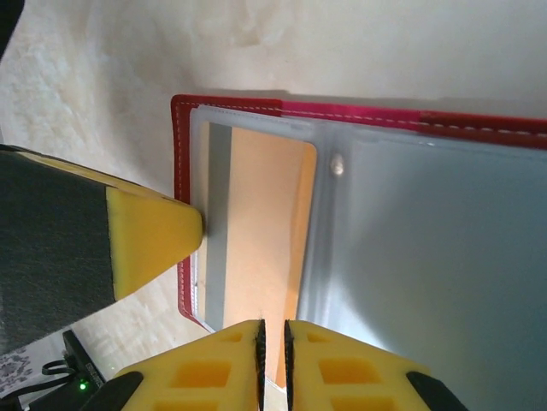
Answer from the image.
Prompt: how far behind the point at [465, 283], depth-wise, is the tan credit card near [261, 223]?
Response: 42 mm

Prompt: I want to know how far the point at [291, 246] is from the camera.
Response: 112 mm

Prompt: For this photo, is the point at [444, 196] or the point at [157, 262] closer to the camera?
Response: the point at [444, 196]

Prompt: distance from camera to the thin slit near [314, 205]?
Response: 103 mm

